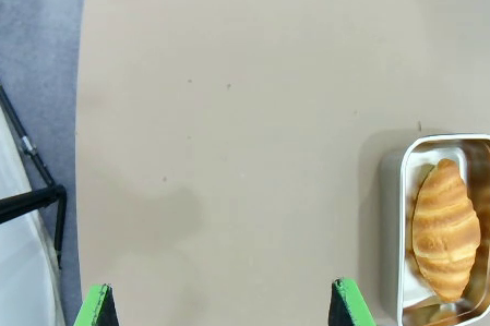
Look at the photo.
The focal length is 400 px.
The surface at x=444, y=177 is 3.1 cm above the table.
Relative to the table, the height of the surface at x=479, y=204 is 2.3 cm.
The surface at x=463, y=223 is 4.8 cm above the table.
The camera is 33.5 cm above the table.
